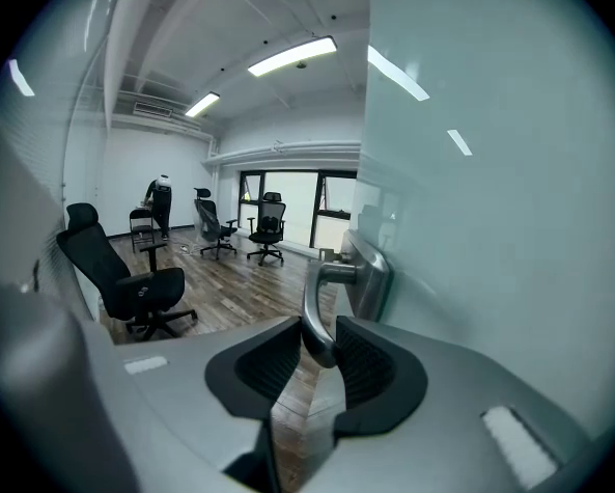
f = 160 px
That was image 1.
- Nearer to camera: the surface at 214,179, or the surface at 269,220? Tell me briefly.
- Pretty sure it's the surface at 269,220.
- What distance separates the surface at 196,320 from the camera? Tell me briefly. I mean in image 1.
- Approximately 118 cm.
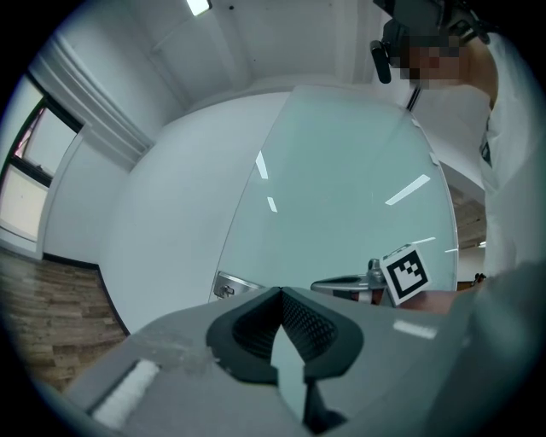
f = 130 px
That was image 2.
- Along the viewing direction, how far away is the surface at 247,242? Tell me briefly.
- 39 cm or so.
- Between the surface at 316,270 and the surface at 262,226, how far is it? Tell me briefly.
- Estimated: 20 cm.
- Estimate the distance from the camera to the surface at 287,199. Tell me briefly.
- 41 cm, roughly.
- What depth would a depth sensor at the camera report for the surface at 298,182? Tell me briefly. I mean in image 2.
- 42 cm or so.
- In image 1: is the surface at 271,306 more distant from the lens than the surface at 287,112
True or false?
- False
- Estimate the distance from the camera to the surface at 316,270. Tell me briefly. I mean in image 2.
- Somewhere near 33 cm.
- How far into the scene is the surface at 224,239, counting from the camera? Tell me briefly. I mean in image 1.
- 271 cm or so.
